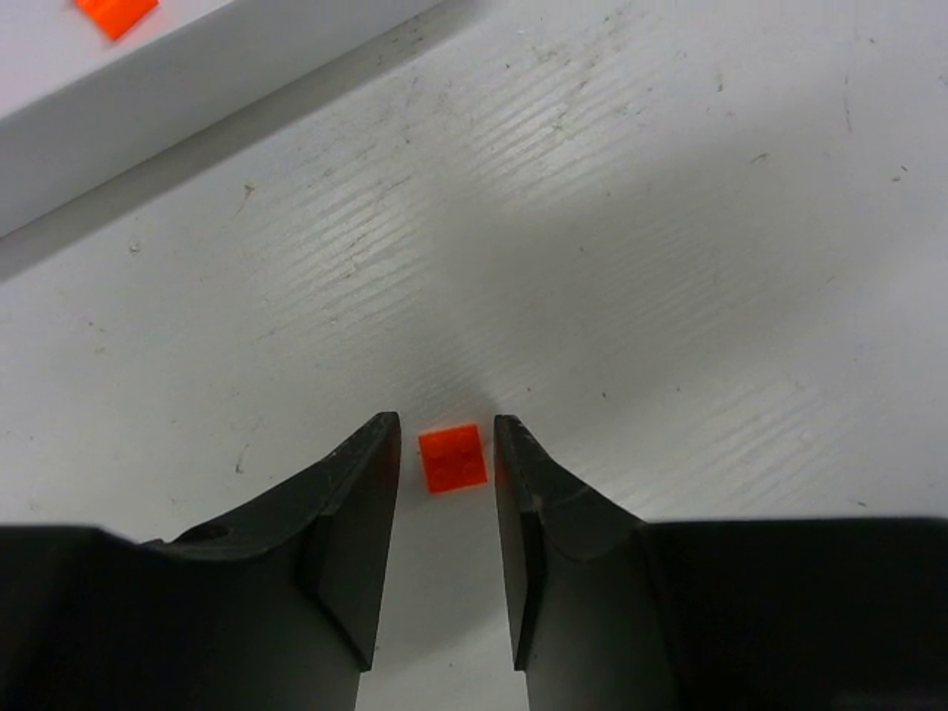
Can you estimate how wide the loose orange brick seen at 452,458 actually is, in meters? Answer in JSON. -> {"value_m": 0.017}
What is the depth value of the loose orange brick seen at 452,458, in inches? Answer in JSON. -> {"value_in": 6.1}
